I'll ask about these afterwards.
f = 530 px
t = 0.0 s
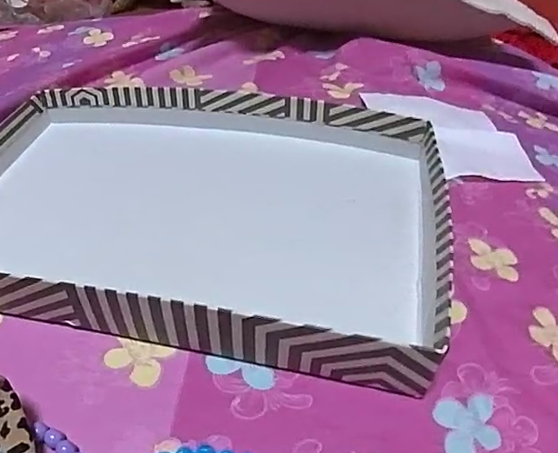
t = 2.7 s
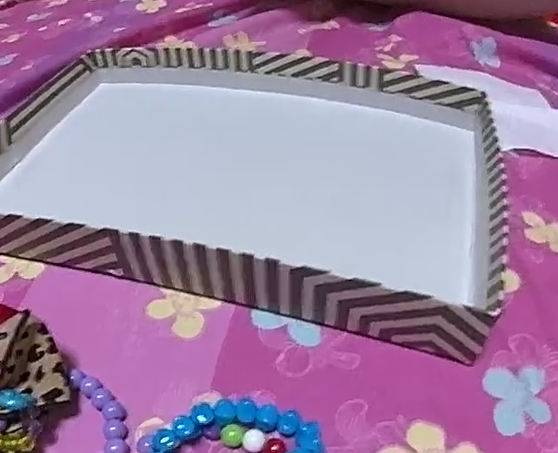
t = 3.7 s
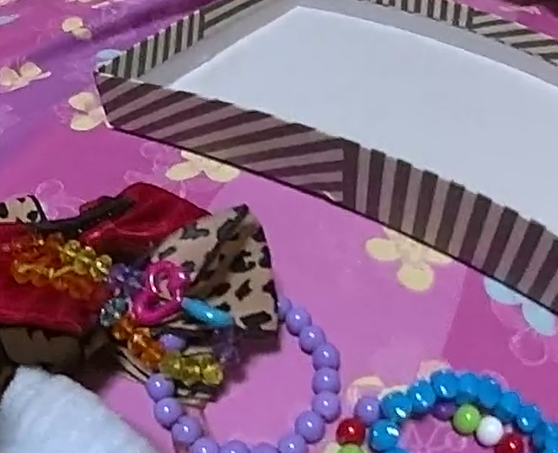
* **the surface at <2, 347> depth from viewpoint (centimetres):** 14
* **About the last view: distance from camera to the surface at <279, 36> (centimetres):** 38
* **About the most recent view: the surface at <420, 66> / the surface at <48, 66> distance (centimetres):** 27
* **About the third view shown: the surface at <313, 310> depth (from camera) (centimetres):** 20
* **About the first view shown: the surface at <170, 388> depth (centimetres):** 24
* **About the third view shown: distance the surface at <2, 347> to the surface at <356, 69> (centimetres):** 28
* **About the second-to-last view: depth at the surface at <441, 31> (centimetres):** 53
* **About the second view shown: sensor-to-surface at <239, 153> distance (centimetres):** 36
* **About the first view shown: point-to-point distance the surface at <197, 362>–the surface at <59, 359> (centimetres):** 7
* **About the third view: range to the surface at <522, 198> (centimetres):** 25
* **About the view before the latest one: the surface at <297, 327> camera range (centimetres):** 25
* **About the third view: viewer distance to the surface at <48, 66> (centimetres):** 37
